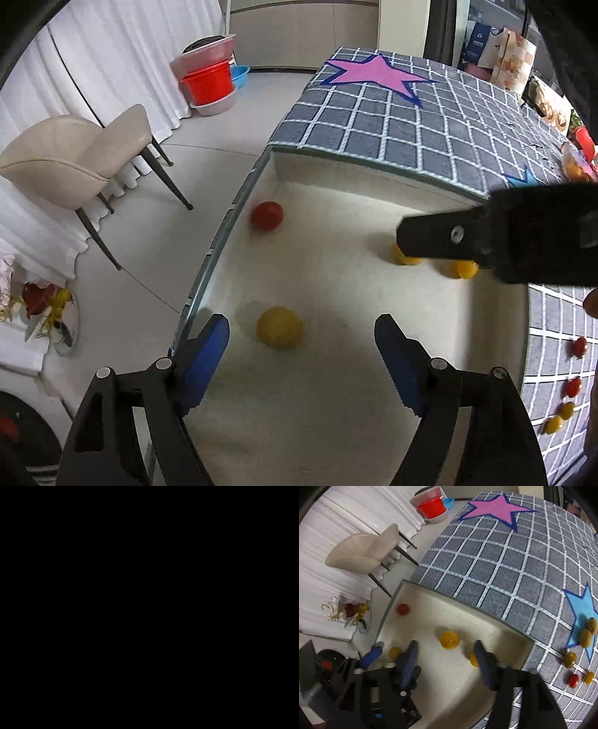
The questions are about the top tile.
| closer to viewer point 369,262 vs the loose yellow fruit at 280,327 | The loose yellow fruit at 280,327 |
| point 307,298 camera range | 6in |
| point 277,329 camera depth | 5in |
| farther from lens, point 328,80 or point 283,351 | Point 328,80 |
